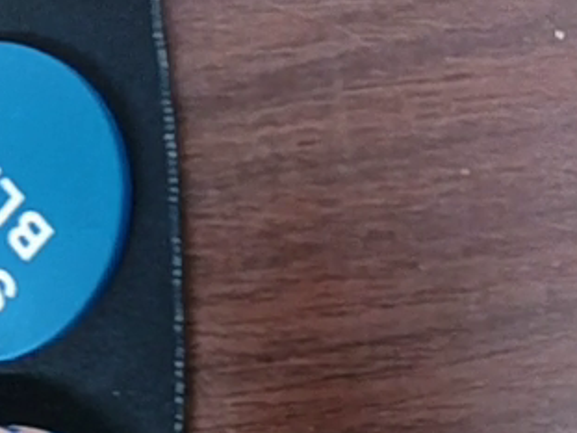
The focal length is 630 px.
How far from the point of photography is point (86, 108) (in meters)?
0.086

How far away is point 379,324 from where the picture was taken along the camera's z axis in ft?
0.297

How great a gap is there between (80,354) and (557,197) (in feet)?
0.248

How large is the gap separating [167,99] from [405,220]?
1.53 inches

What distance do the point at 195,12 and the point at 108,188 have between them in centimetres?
3.0

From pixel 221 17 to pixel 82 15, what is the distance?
0.021 m

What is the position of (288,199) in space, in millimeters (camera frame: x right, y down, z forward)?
(0, -2, 91)

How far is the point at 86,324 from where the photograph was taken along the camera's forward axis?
88mm

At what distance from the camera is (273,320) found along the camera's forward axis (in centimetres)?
9.0

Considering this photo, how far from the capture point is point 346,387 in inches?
3.54

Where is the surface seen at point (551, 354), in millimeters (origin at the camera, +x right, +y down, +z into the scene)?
(41, 21, 90)

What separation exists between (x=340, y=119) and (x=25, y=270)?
0.165ft

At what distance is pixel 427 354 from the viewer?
0.090m

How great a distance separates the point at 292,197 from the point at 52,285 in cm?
3.6

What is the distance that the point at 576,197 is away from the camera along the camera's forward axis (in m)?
0.091

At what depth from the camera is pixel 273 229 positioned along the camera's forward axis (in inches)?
3.59

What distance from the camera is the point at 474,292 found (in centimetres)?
9.1

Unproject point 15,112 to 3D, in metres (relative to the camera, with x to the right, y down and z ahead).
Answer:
(-0.040, -0.016, 0.085)
